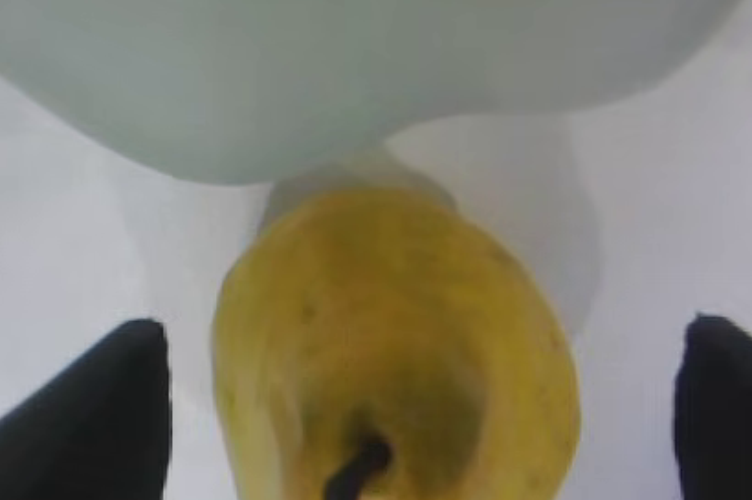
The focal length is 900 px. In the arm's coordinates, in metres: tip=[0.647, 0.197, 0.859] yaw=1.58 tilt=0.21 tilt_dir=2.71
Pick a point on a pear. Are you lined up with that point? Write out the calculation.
Pear: pixel (393, 414)
Going straight down, the gripper lands at: (412, 333)
Error right in the image ~ -0.004 m
Error up in the image ~ -0.007 m
Image right, in the arm's axes = (cos(yaw), sin(yaw)) = (cos(1.58), sin(1.58)) = (-0.009, 1.000)
Image up, in the arm's axes = (-sin(yaw), cos(yaw)) = (-1.000, -0.009)
Move = error right * image right + error up * image up = -0.004 * (-0.009, 1.000) + (-0.007) * (-1.000, -0.009) = (0.007, -0.004) m
Goal = tip + move = (0.647, 0.197) + (0.007, -0.004) = (0.654, 0.193) m
Length of the move = sqrt(0.007**2 + (-0.004)**2) = 0.008 m
Lined up (within 0.02 m)? 0.008 < 0.02, so yes
